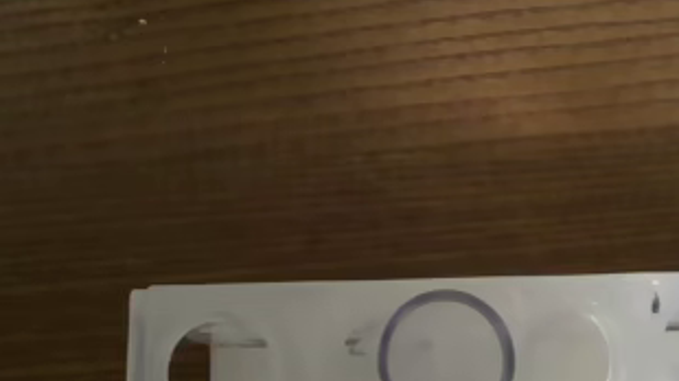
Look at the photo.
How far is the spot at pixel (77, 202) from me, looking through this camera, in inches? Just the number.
8.8
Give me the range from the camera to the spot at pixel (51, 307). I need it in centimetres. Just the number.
21.2
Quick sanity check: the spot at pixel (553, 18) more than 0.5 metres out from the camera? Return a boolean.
false
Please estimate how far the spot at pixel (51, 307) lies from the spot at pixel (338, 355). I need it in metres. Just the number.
0.125
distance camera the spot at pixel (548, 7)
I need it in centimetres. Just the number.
24.4
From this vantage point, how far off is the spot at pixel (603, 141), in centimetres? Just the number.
23.0
